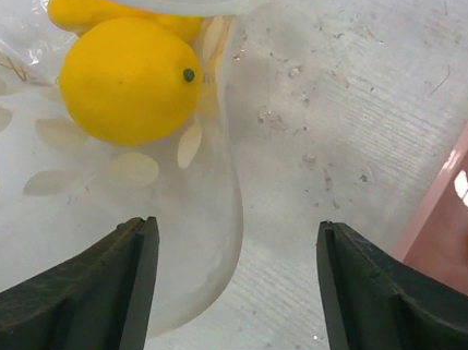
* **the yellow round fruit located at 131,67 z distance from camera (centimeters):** 23.5
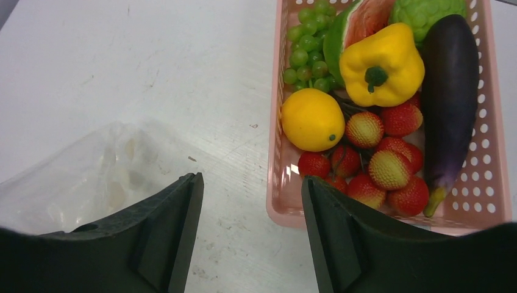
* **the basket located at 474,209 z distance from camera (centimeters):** 25.2
